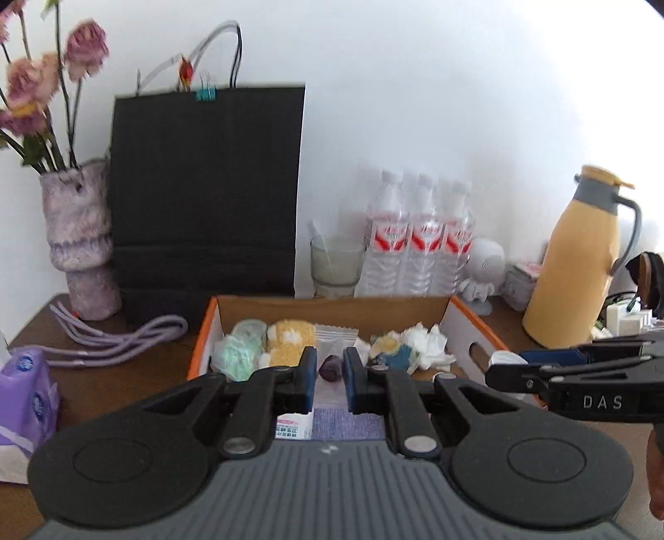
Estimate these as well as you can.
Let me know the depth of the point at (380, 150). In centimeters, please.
45.3
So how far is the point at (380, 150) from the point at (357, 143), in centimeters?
3.8
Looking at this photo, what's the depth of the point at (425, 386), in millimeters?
96
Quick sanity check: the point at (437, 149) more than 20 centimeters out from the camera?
yes
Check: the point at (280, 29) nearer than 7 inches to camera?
no
